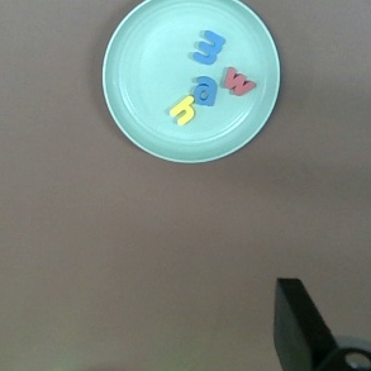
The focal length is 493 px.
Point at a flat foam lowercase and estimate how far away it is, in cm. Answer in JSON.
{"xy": [208, 96], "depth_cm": 57.4}
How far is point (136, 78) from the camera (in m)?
0.57
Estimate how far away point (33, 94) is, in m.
0.58
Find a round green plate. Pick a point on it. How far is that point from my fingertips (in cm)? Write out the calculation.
Where the fingertips would meet: at (131, 302), depth: about 16.4 cm
Round green plate: at (133, 80), depth: about 57.3 cm
Ahead = object depth - fingertip depth = 57.3 - 16.4 = 40.9 cm
Right of the fingertips: about -2.3 cm
Down from the fingertips: about -10.5 cm
Straight-line distance = sqrt(ahead^2 + right^2 + down^2) = sqrt(40.9^2 + (-2.3)^2 + (-10.5)^2) = 42.3 cm
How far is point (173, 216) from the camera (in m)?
0.62
